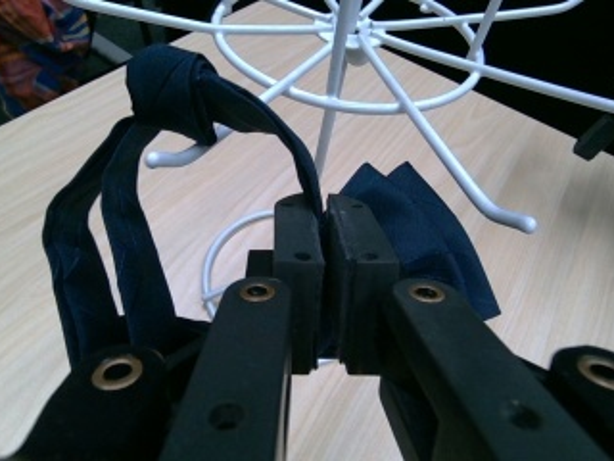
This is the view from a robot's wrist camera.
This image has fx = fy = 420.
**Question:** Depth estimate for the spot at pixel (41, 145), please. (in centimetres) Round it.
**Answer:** About 37 cm from the camera.

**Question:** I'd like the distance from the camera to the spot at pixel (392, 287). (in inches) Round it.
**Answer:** 3 in or so.

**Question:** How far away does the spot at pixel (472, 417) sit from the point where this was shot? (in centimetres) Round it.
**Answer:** Depth: 5 cm.

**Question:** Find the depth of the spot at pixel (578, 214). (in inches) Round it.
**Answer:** It's about 17 in away.

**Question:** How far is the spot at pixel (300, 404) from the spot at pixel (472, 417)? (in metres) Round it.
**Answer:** roughly 0.24 m

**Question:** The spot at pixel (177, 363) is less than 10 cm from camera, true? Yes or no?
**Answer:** yes

